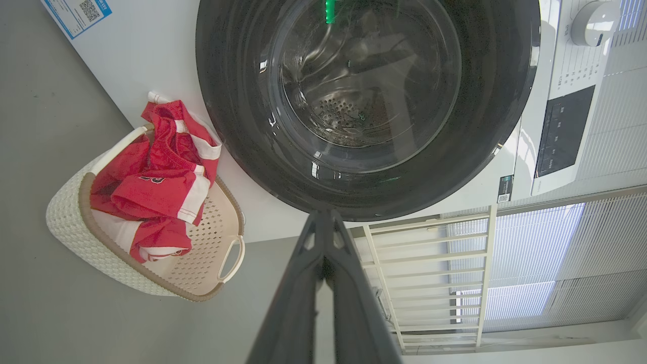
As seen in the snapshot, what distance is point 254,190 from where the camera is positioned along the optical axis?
52.6 cm

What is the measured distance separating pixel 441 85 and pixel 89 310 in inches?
25.37

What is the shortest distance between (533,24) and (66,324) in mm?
736

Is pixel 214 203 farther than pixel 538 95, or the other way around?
pixel 214 203

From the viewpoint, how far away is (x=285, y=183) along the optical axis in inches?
17.87

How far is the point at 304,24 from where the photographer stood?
14.37 inches

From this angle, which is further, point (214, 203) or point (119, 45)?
point (214, 203)

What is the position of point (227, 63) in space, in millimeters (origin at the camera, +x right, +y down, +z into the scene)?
(-140, -162, 350)

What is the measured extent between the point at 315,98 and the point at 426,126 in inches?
7.64

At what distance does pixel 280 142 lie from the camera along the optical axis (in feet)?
1.39

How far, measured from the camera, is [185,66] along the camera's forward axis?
391 mm

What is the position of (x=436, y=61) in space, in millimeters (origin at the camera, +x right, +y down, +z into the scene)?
(165, -168, 353)

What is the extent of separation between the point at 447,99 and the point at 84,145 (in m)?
0.60

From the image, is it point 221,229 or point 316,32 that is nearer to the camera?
point 316,32

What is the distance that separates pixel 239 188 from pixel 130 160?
0.668ft

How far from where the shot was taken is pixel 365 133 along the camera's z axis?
446mm

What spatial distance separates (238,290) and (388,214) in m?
0.51

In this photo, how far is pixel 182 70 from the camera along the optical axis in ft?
1.30

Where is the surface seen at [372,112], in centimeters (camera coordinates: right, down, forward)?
(8.5, -11.0, 42.6)

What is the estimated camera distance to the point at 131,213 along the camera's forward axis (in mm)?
357

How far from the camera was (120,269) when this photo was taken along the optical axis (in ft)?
1.10
